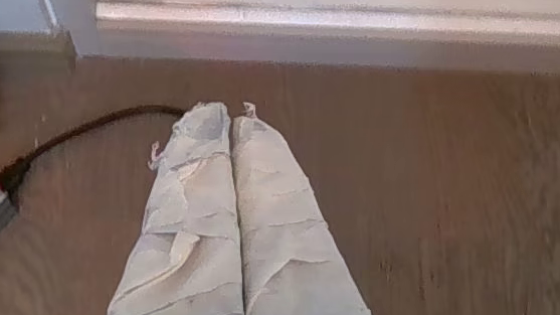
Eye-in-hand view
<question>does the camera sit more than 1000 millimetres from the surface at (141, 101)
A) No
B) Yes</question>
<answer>A) No</answer>
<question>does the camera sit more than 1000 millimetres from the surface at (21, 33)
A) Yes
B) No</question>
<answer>B) No</answer>
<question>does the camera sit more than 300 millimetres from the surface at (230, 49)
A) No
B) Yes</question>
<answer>B) Yes</answer>
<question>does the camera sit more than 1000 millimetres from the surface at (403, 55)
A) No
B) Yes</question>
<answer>A) No</answer>
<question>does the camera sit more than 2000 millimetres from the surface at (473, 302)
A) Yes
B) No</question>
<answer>B) No</answer>
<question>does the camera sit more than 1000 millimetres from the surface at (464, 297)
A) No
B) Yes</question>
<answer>A) No</answer>
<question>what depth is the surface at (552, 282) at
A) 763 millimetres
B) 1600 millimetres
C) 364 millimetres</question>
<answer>A) 763 millimetres</answer>
